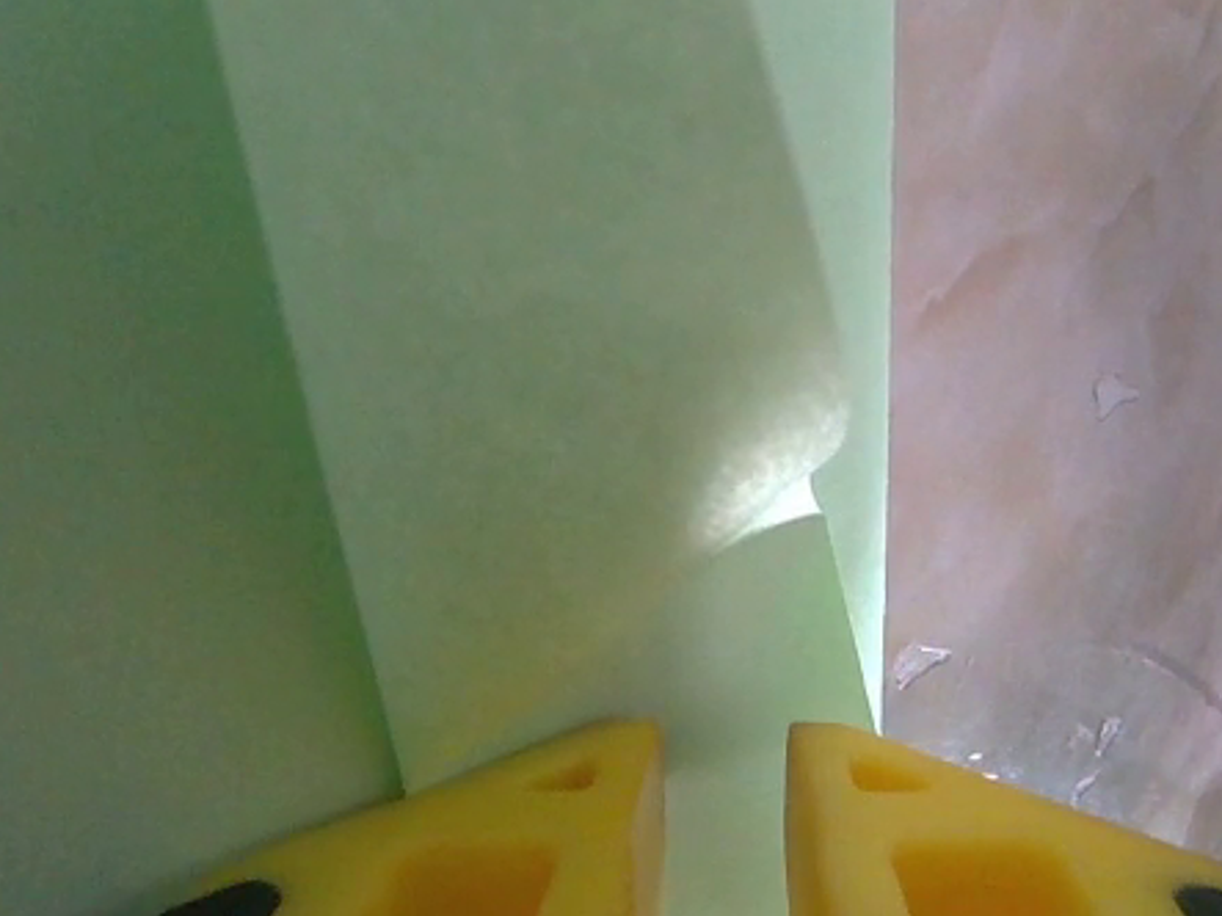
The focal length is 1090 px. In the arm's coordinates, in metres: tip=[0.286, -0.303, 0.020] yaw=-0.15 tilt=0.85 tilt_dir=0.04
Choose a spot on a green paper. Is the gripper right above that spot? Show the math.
Green paper: pixel (539, 260)
Where the gripper would land: (681, 751)
Gap right in the picture ≈ -0.013 m
Gap up in the picture ≈ 0.046 m
Picture right, in the arm's axes = (cos(yaw), sin(yaw)) = (cos(-0.15), sin(-0.15)) = (0.989, -0.149)
Picture up, in the arm's axes = (-sin(yaw), cos(yaw)) = (0.149, 0.989)
Move = gap right × picture right + gap up × picture up = -0.013 × (0.989, -0.149) + 0.046 × (0.149, 0.989) = (-0.006, 0.047) m
New position = tip + move = (0.286, -0.303) + (-0.006, 0.047) = (0.280, -0.256) m
Distance to move = √((-0.006)² + 0.047²) = 0.047 m
Lined up (within 0.02 m)? 0.047 ≥ 0.02, so no
